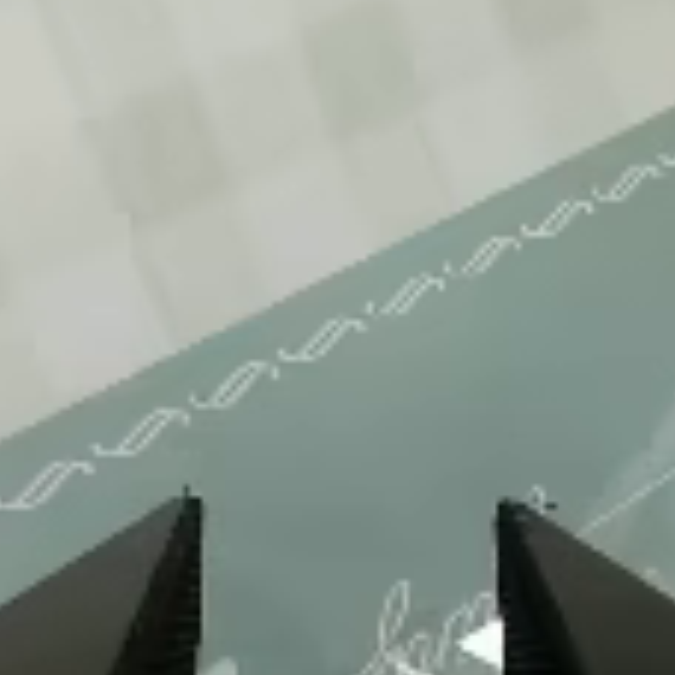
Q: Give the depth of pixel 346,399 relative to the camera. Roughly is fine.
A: Seen from the camera, pixel 346,399 lies at a depth of 19 inches.
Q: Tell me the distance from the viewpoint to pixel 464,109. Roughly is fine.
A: The distance between the lens and pixel 464,109 is 19 inches.
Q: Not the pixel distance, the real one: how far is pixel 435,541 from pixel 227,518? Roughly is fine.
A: The distance from pixel 435,541 to pixel 227,518 is 3 inches.
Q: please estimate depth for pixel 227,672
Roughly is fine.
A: Pixel 227,672 lies at roughly 18 inches from the camera.
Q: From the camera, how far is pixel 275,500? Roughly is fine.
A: From the lens, pixel 275,500 is about 18 inches away.
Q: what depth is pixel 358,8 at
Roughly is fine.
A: The scene depth at pixel 358,8 is 18 inches.
